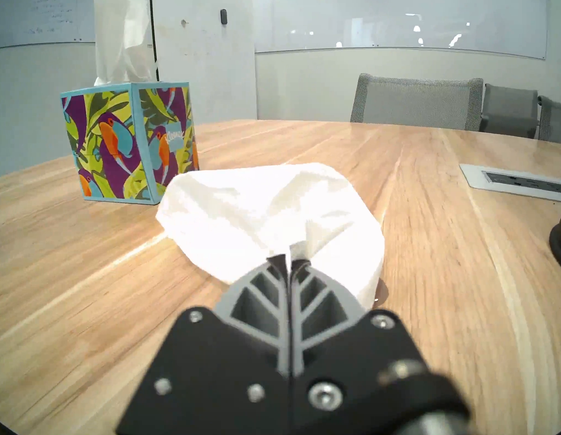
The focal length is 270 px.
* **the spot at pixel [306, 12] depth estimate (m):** 2.3
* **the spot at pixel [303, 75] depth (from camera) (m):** 2.6
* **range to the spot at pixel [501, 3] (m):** 1.6
